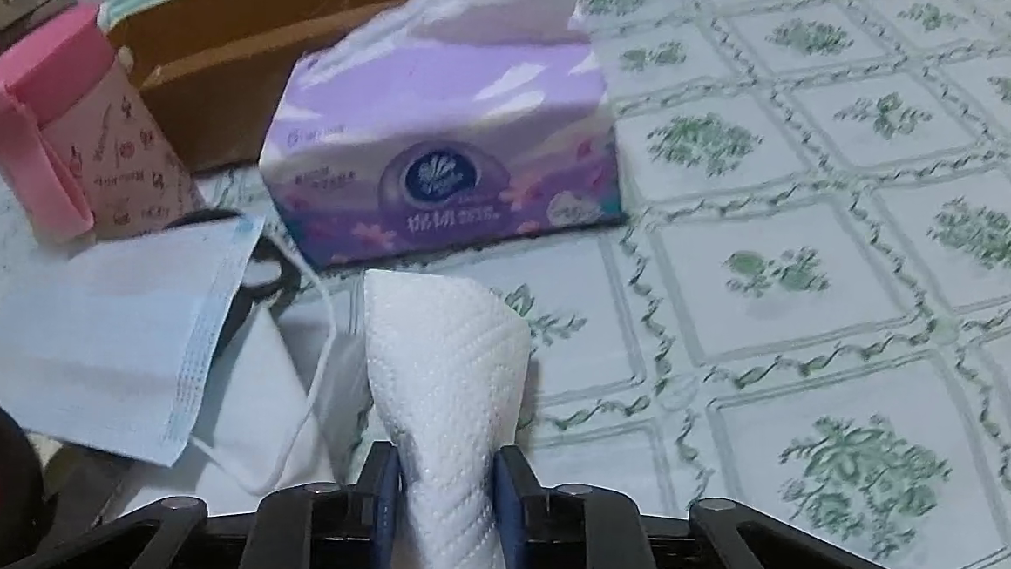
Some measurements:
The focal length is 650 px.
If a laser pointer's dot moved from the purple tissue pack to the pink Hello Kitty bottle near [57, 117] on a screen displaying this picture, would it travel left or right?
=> left
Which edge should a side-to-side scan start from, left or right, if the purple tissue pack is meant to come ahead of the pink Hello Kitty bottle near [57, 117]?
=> right
